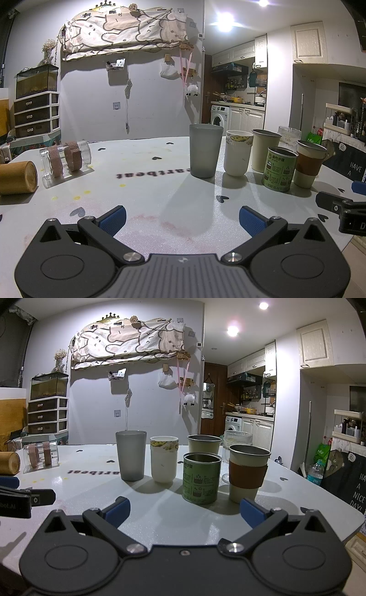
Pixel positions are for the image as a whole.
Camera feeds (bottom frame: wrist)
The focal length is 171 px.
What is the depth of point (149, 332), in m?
1.09
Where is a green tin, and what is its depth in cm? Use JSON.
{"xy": [202, 478], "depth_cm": 29.9}
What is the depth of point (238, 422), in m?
2.83
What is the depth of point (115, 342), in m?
1.06
